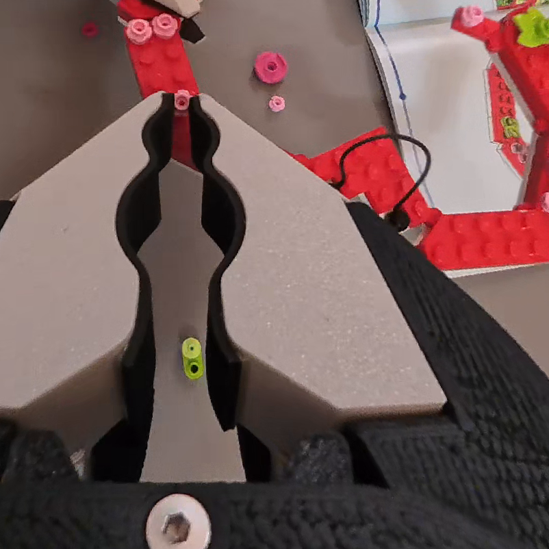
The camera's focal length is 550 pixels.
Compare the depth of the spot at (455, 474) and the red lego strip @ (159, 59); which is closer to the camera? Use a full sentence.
Of the red lego strip @ (159, 59) and the spot at (455, 474), the one nearer the lens is the spot at (455, 474).

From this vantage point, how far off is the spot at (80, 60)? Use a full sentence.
The z-distance from the camera to the spot at (80, 60) is 240 millimetres.

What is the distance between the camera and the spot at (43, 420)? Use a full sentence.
The spot at (43, 420) has a depth from the camera of 66 millimetres.

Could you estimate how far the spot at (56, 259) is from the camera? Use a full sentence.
Looking through the camera, the spot at (56, 259) is about 82 millimetres away.

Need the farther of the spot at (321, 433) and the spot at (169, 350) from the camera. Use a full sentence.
Comparing the spot at (321, 433) with the spot at (169, 350), the object at greater depth is the spot at (169, 350).

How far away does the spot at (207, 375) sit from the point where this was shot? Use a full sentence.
Measured from the camera, the spot at (207, 375) is 240 millimetres away.

